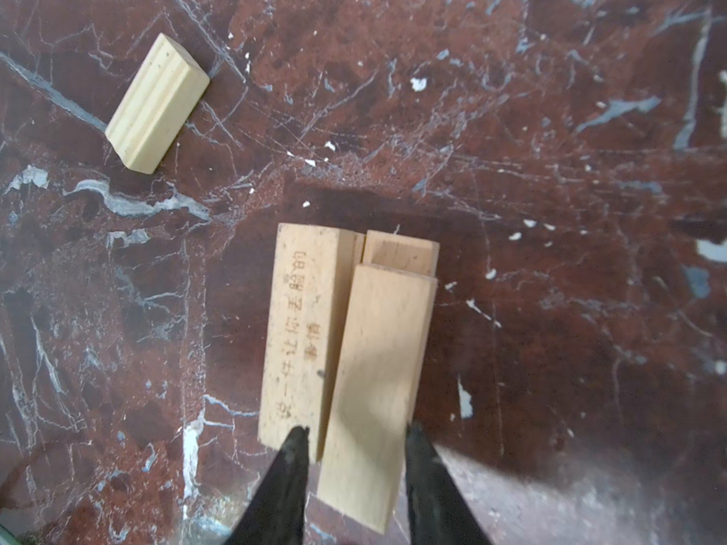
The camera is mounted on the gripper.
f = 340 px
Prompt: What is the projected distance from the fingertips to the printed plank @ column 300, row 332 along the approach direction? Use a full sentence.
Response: The forward distance from the fingertips along the gripper's axis to the printed plank @ column 300, row 332 is 1.2 in.

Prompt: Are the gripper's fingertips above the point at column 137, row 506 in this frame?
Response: Yes.

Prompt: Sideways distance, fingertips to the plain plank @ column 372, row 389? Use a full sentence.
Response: With respect to the gripper tips, the lateral displacement of the plain plank @ column 372, row 389 is 0.3 in to the right.

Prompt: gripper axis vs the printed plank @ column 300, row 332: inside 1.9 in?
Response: yes

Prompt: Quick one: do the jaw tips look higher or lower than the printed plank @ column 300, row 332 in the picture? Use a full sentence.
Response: In the picture, the jaw tips appear lower than the printed plank @ column 300, row 332.

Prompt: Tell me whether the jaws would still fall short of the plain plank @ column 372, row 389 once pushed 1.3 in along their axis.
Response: no

